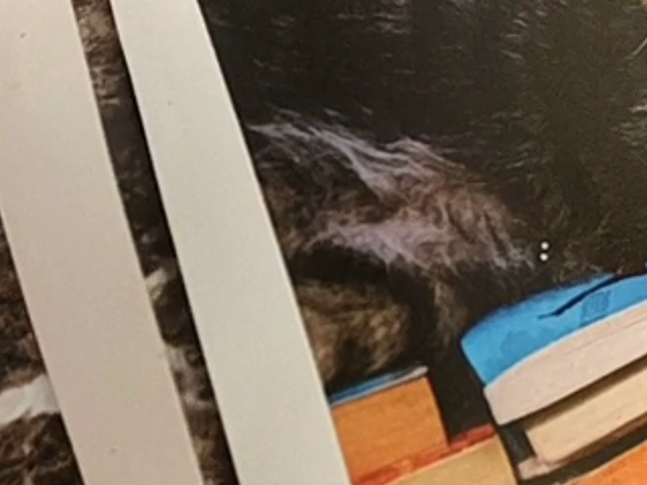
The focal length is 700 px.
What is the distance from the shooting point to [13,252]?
0.109 m

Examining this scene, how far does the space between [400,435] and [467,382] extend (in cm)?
1.5

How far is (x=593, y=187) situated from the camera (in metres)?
0.133

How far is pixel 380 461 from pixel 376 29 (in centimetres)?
8.1

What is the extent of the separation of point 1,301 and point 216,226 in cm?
3.8

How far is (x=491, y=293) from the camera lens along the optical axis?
12.0 cm

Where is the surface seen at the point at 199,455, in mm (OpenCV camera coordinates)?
(-19, 33, 102)

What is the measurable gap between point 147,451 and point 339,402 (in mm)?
31

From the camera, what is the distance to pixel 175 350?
10.7cm

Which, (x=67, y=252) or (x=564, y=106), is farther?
(x=564, y=106)

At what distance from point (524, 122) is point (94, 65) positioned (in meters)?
0.083

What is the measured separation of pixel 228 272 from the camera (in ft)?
0.363

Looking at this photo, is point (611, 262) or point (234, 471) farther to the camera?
point (611, 262)

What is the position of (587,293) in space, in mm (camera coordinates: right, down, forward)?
(50, 9, 125)

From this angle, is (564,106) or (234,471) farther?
(564,106)

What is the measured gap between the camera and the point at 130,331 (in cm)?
10.7

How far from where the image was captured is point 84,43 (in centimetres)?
12.2

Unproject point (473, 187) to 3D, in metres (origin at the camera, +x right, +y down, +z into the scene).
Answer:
(0.028, -0.010, 0.127)

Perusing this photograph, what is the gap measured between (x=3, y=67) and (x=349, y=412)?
3.49 inches

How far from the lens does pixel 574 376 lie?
11.9 cm

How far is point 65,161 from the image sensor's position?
4.51 inches
